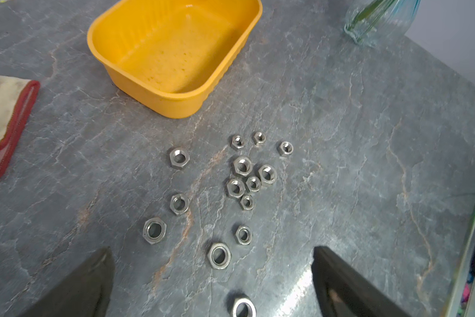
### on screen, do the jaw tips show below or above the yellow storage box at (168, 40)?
The jaw tips appear below the yellow storage box at (168, 40) in the 2D image.

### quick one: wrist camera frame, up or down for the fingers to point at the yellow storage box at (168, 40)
Shift up, then it points at the yellow storage box.

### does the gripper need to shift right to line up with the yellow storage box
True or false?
false

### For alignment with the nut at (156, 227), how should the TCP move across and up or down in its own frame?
The alignment correction needed for the nut at (156, 227) in the end effector's frame is 6.1 cm to the left and 9.7 cm down.

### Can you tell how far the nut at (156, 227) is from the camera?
22.9 cm or so.

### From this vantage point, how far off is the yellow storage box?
The camera is 34.5 cm from the yellow storage box.

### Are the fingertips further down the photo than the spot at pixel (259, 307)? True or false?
False.

